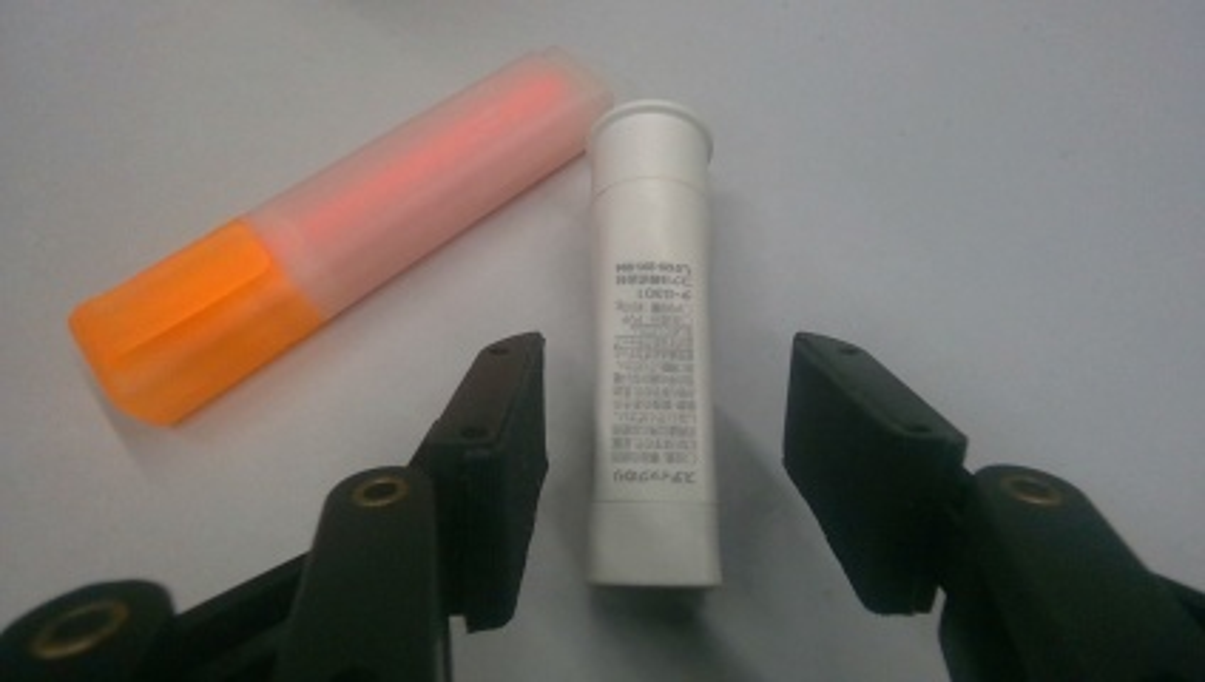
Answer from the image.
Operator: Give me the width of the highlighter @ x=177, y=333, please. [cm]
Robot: 2.5 cm.
